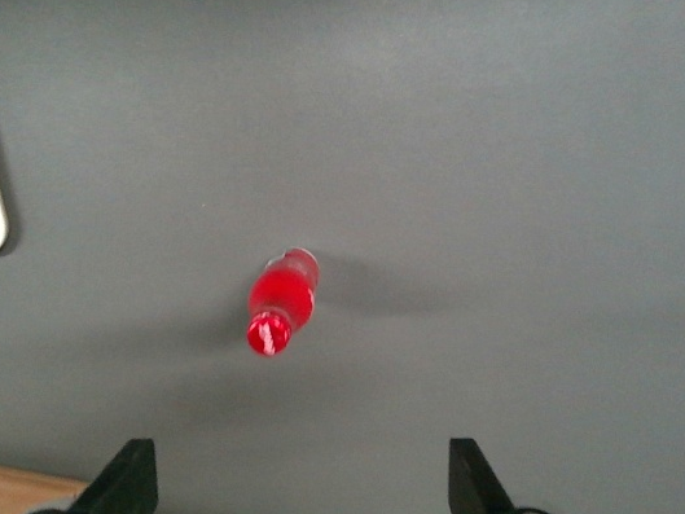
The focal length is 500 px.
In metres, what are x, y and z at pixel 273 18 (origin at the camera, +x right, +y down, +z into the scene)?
(-0.062, -0.214, 0.453)

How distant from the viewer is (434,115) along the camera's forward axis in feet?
1.548

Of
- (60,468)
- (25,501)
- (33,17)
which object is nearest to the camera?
(33,17)

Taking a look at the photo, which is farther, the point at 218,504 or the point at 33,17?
the point at 218,504

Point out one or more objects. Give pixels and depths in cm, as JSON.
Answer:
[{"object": "bottle", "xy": [282, 298], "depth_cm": 35.1}]

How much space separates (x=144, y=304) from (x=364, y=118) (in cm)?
28.5

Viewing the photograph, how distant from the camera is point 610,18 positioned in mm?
460

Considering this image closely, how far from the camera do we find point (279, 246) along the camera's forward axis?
492 mm

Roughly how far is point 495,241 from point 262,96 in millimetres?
263

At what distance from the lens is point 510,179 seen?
1.589 ft

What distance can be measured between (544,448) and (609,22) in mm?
428

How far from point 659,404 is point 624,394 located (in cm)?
4.1

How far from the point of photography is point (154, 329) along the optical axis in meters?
0.504

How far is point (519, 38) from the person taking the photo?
46.1 centimetres

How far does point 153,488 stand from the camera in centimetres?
13.5

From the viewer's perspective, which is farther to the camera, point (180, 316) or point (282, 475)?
point (282, 475)

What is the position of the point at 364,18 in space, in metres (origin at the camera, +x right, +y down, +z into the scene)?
(0.019, -0.214, 0.455)

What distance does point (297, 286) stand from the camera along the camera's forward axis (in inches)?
14.85
